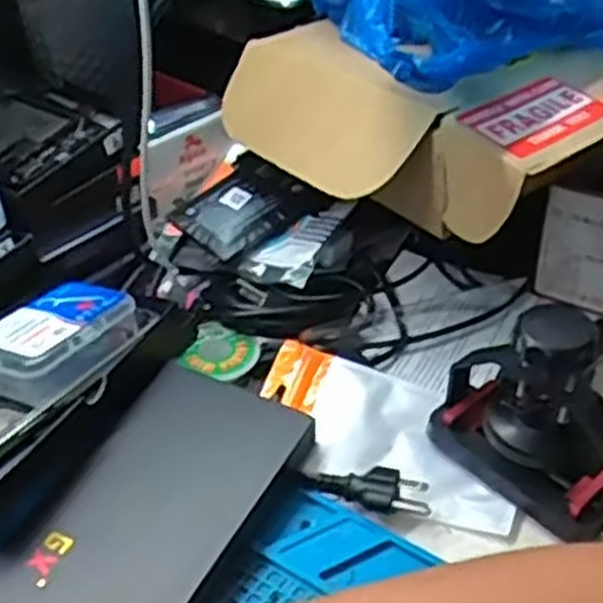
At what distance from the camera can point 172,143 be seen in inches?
26.51

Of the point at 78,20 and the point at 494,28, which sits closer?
the point at 494,28

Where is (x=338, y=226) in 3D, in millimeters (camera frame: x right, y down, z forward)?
(26, -52, 637)

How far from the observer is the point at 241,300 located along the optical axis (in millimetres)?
598

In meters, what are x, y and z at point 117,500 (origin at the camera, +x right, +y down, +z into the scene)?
(-0.098, 0.106, 0.488)

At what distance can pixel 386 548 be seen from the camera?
1.561 feet

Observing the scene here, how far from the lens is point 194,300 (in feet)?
1.993

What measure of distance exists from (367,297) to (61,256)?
208 mm

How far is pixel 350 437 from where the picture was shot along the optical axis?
1.736 ft

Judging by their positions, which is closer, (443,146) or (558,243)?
(443,146)

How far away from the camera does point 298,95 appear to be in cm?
59.9

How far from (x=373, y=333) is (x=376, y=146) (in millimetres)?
139

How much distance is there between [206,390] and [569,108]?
0.261 meters

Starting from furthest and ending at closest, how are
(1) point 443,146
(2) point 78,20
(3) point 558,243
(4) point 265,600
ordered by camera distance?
(2) point 78,20, (3) point 558,243, (1) point 443,146, (4) point 265,600

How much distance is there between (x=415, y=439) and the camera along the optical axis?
53.6 centimetres

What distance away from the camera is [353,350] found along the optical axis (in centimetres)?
60.5

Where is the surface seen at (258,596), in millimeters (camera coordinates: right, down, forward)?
(-22, 149, 462)

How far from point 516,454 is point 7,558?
0.866ft

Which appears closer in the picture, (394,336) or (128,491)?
(128,491)

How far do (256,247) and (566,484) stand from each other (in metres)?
0.264

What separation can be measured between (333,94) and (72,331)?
222 millimetres

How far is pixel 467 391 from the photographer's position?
0.536 metres

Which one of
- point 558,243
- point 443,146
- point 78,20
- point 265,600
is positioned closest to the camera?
point 265,600
